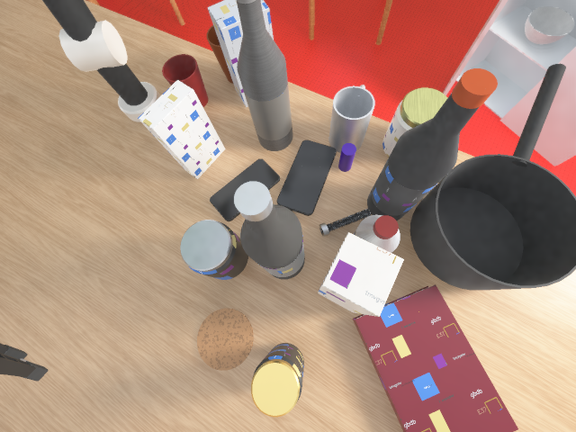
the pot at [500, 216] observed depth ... 0.495 m.
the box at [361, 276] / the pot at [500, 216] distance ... 0.371 m.
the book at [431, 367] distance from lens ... 0.405 m.
